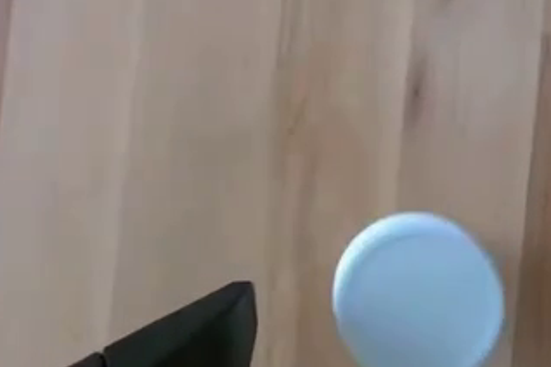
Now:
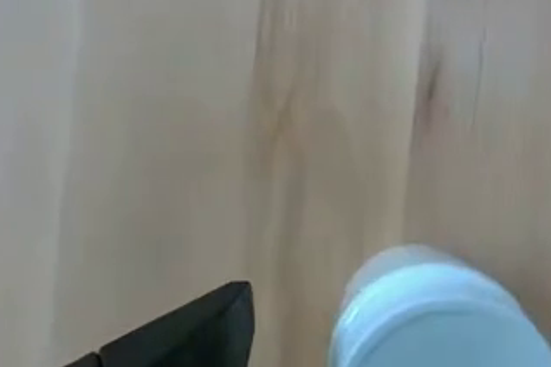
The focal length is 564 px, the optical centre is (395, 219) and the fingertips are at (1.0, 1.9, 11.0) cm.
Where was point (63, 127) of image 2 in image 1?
[124, 125]
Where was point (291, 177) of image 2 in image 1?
[305, 164]
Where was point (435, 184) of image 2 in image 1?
[421, 166]
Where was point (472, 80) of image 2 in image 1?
[451, 81]
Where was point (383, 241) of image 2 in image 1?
[379, 213]
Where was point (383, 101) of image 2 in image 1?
[379, 99]
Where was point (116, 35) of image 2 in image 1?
[165, 51]
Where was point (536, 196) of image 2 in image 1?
[503, 178]
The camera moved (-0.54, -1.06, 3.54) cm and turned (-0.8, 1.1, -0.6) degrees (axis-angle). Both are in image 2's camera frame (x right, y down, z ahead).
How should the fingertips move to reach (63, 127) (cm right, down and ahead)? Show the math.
In image 1: (124, 125)
Lens distortion: small
Without the rotation = (124, 125) rotated by (0.8, -1.1, 0.6) degrees = (111, 113)
Shift in x = 111 - 63 = 48 px
Pixels from centre = 111 - 395 = -284 px
Depth = (focal length * move right - pixels from centre * move ahead) / shift = (564 * (-0.54) - (-284) * 3.54) / 48 = (-304.56 - (-1005.36)) / 48 = 700.8 / 48 = 14.6 cm
Right of the camera = (x - centre x) * depth / focal length = (63 - 395) * 14.6 / 564 = -8.6 cm
Down from the camera = (y - centre y) * depth / focal length = (127 - 219) * 14.6 / 564 = -2.4 cm
From the fingertips = (right, down, depth) - fingertips = (-8.6, -2.4, 14.6) - (1.0, 1.9, 11.0) = (-9.6, -4.3, 3.6) cm
Between the fingers? no
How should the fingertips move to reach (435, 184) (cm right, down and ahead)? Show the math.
In image 1: (421, 166)
Lens distortion: small
Without the rotation = (421, 166) rotated by (0.8, -1.1, 0.6) degrees = (411, 158)
Shift in y = 158 - 184 = -26 px
Pixels from centre = 158 - 219 = -61 px
Depth = (focal length * move down - pixels from centre * move ahead) / shift = (564 * (-1.06) - (-61) * 3.54) / (-26) = (-597.84 - (-215.94)) / (-26) = -381.9 / (-26) = 14.7 cm
Right of the camera = (x - centre x) * depth / focal length = (435 - 395) * 14.7 / 564 = 1.0 cm
Down from the camera = (y - centre y) * depth / focal length = (184 - 219) * 14.7 / 564 = -0.9 cm
From the fingertips = (right, down, depth) - fingertips = (1.0, -0.9, 14.7) - (1.0, 1.9, 11.0) = (0.0, -2.8, 3.7) cm
Between the fingers? no
